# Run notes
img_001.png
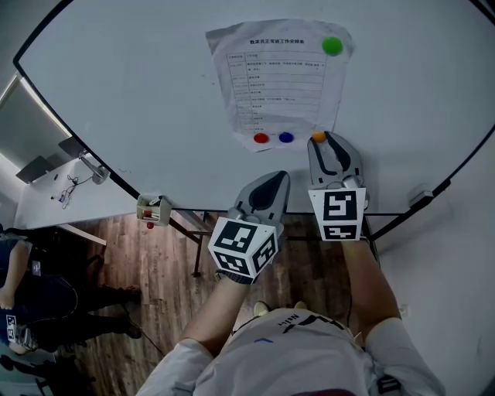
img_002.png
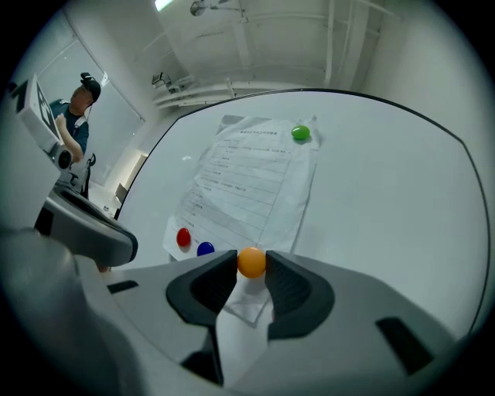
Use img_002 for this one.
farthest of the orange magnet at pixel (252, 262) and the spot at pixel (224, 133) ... The spot at pixel (224, 133).
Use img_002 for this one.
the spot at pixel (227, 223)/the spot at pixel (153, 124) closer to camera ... The spot at pixel (227, 223).
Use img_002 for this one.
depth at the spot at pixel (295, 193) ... 13.6 cm.
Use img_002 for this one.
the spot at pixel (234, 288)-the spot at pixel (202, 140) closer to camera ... The spot at pixel (234, 288).
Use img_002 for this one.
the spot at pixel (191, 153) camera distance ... 26.7 cm.
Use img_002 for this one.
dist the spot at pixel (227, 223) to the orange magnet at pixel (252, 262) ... 6.2 cm.
